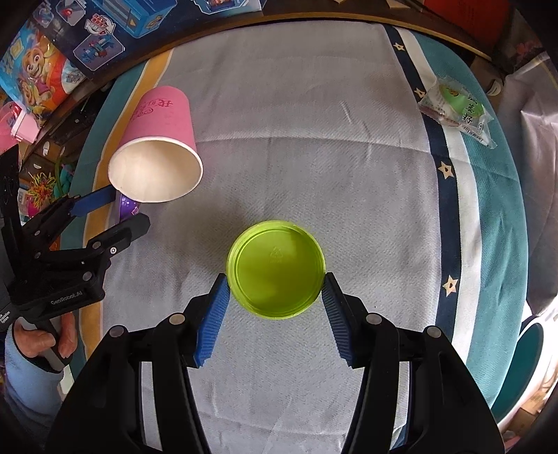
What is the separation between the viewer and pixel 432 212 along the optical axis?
129 millimetres

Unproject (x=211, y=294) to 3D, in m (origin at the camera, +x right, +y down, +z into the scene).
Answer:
(-0.031, 0.033, 0.095)

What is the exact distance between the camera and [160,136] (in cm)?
10.7

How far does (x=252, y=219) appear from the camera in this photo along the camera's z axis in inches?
5.98

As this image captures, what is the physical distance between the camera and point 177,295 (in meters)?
0.150

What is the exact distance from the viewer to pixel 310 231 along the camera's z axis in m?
0.143

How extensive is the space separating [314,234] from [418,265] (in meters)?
0.079

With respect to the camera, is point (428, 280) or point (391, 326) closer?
point (391, 326)

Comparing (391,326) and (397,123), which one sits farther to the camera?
(397,123)

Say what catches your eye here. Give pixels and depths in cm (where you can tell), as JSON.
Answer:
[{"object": "small snack packet", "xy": [457, 108]}, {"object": "green lid", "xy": [274, 268], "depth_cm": 12.3}, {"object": "white cloth", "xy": [314, 139], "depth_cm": 15.6}]

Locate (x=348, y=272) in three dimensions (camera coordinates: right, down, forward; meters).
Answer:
(0.048, 0.031, 0.133)

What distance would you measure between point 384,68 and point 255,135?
15.9 centimetres

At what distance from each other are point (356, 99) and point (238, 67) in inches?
5.24

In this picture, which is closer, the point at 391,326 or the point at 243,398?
the point at 391,326

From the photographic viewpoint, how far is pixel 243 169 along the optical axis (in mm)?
161

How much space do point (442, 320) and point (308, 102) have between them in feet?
0.683

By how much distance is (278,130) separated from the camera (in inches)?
6.41

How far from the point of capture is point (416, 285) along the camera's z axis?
0.399ft
